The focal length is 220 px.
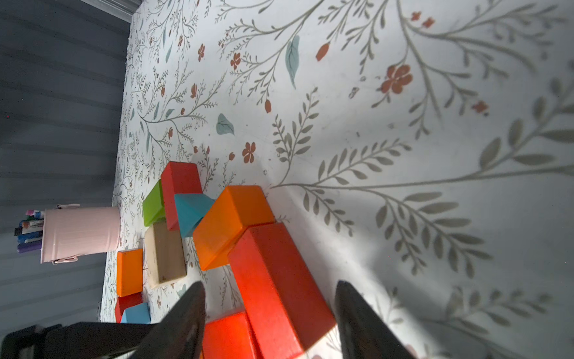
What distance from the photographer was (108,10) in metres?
0.476

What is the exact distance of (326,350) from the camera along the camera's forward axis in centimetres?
12.4

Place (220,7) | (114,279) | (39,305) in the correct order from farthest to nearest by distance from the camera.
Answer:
1. (39,305)
2. (114,279)
3. (220,7)

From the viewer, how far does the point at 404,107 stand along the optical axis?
0.100 metres

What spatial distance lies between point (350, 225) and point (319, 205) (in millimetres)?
21

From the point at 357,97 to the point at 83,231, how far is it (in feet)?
1.752

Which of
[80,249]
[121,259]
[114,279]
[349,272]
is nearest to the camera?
[349,272]

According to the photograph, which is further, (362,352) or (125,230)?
(125,230)

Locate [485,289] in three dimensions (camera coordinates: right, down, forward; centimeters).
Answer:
(6.9, 3.5, 8.3)

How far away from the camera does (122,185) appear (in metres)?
0.451

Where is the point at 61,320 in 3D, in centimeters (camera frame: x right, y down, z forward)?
(-56.5, 32.8, 52.5)

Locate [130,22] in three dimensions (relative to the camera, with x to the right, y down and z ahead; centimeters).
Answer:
(-39.3, -36.8, 51.0)

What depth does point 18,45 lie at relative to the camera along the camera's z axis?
1.280 feet

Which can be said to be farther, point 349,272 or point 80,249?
point 80,249

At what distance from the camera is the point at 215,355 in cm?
14.2

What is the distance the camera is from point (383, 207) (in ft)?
0.345

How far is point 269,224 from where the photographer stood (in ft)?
0.446

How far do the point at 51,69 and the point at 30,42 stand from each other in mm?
50

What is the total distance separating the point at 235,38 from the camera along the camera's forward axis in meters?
0.189

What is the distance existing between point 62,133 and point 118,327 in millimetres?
514

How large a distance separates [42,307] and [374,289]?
769mm

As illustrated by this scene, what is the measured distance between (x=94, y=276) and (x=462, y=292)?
770 mm

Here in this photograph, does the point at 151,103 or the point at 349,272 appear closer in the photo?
the point at 349,272
